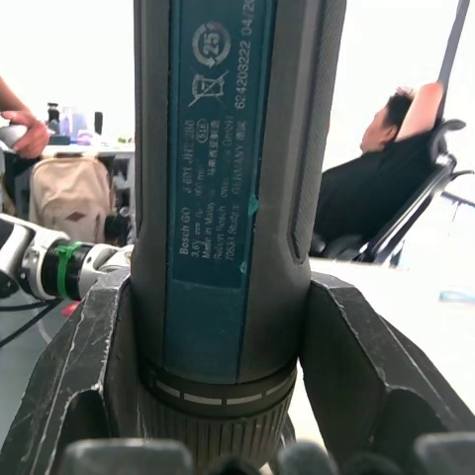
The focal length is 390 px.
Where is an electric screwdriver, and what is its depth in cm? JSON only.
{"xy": [231, 129], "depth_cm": 6.2}
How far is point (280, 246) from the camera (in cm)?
6.8
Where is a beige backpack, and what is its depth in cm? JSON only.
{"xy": [72, 200], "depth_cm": 119.4}
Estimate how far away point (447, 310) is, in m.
0.574
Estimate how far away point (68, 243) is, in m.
0.381
